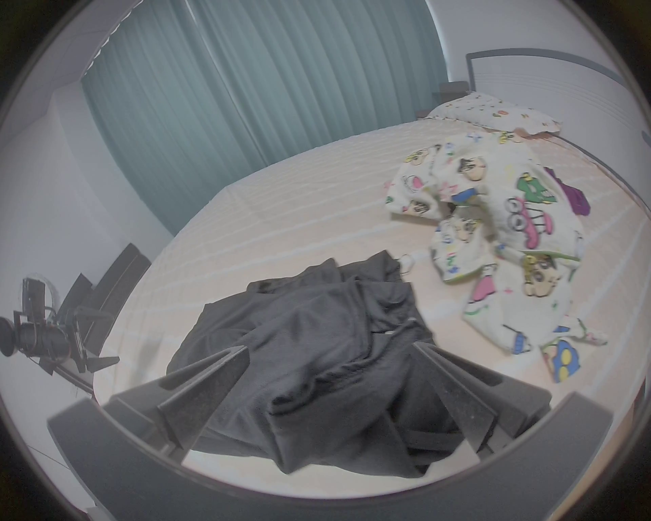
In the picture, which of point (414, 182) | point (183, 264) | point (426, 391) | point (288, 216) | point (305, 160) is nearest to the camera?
point (426, 391)

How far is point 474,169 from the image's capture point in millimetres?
150

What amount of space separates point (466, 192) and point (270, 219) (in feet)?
1.305

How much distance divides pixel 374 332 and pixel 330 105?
1.543 m

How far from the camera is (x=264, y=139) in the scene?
48.31 inches

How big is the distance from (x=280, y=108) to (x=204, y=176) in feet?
3.190

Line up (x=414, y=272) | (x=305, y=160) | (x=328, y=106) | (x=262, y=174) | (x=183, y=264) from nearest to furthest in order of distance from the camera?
(x=414, y=272)
(x=183, y=264)
(x=305, y=160)
(x=262, y=174)
(x=328, y=106)

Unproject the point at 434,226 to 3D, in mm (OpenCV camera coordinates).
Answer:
(161, -51, 232)

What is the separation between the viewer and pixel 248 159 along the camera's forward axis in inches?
52.77

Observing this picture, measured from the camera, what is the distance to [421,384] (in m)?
0.110

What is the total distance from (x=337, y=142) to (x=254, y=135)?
0.769 metres

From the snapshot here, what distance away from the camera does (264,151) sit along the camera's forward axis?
51.21 inches

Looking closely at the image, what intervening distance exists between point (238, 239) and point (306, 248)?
0.728ft

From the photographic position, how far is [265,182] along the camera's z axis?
0.756 meters

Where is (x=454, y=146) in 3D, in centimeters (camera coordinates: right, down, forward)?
(15.6, -13.9, 16.0)

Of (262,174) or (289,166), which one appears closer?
(289,166)

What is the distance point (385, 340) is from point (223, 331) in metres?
0.191

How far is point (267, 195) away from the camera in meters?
0.582

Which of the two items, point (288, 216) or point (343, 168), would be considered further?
point (343, 168)

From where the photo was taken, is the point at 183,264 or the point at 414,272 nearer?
the point at 414,272

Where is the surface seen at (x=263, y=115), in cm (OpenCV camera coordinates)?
(-48.4, -114.2, 108.8)

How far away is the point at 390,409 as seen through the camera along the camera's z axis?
103 millimetres

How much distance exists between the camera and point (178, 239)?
2.254ft
